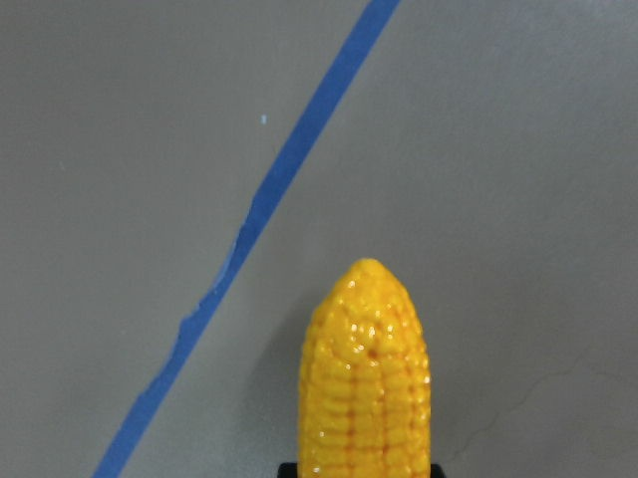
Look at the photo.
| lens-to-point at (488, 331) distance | 0.183m |
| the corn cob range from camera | 0.126m |
